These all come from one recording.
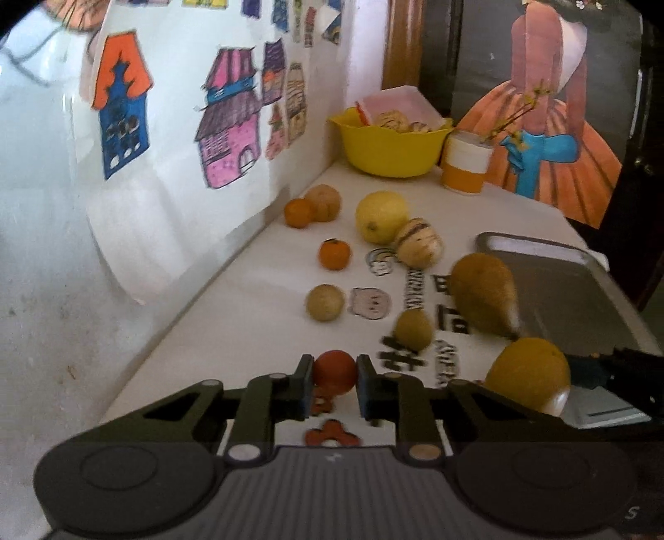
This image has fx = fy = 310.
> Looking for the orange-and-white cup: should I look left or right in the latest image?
Right
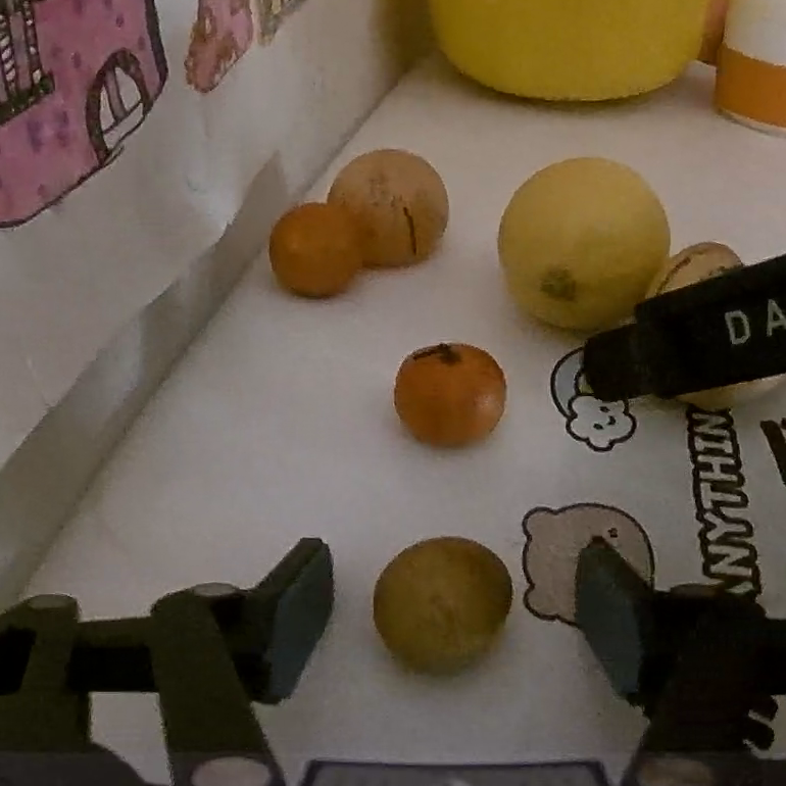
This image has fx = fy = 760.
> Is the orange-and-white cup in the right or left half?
Right
